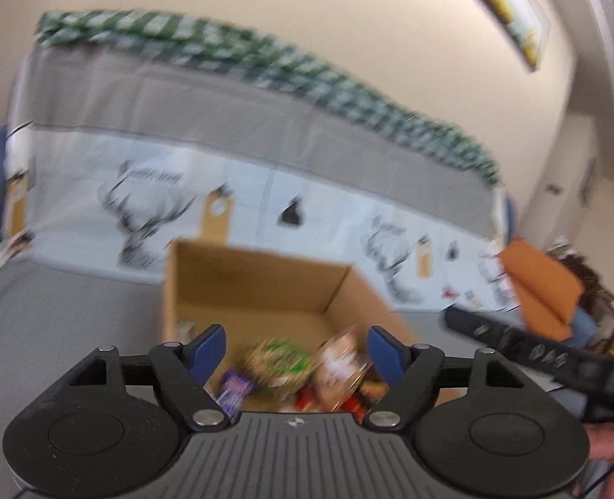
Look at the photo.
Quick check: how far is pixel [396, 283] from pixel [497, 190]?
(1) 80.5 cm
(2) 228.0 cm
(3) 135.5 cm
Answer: 1
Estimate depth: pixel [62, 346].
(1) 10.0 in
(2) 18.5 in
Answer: 1
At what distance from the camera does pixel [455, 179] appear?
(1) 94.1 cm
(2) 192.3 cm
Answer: 1
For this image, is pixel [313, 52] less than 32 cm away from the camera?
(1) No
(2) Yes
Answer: 1
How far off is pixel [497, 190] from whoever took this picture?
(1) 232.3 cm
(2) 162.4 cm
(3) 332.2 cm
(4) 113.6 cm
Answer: 4
